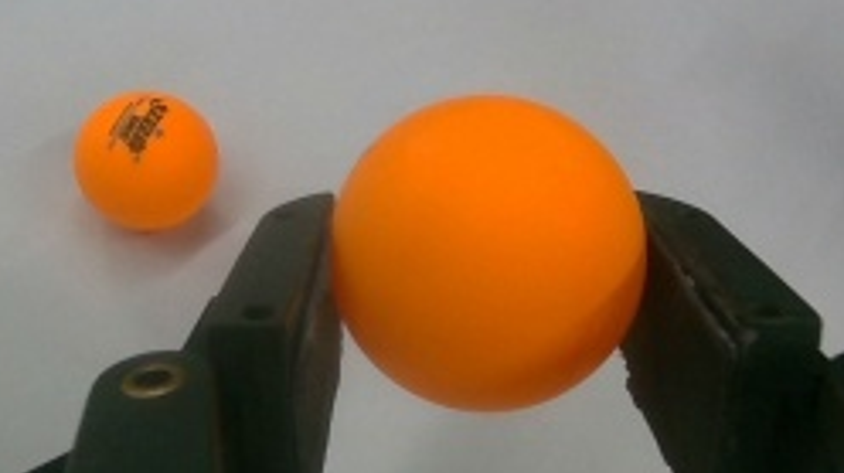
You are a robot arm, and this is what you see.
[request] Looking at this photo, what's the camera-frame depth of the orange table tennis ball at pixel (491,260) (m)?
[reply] The depth is 0.071 m.
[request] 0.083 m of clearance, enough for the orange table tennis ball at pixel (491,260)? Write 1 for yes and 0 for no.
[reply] 1
